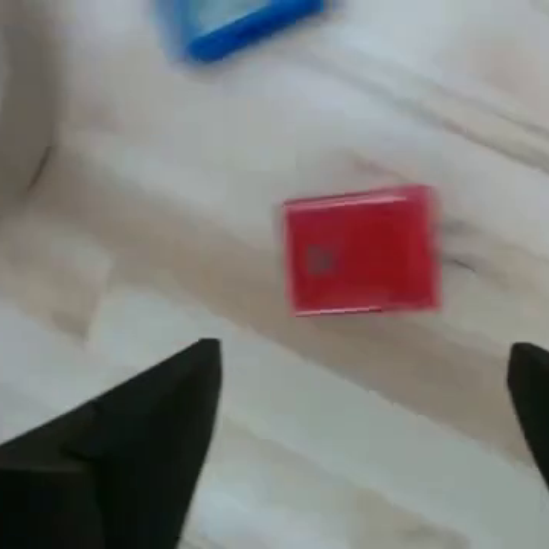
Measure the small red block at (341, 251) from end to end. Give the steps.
Real size: about 5.2 cm
Endpoints: (288, 255), (434, 246)
Size in the image = sqrt((434 - 288)^2 + (255 - 246)^2) = 146 px
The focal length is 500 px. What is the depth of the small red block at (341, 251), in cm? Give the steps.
Distance from the camera = focal length * real size / size in the image = 500 * 5.2 / 146 = 17.8 cm
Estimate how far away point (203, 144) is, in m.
0.206
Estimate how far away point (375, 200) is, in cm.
17.1
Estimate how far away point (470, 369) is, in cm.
20.1
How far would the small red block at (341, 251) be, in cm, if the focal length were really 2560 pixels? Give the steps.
Distance from the camera = focal length * real size / size in the image = 2560 * 5.2 / 146 = 91.2 cm
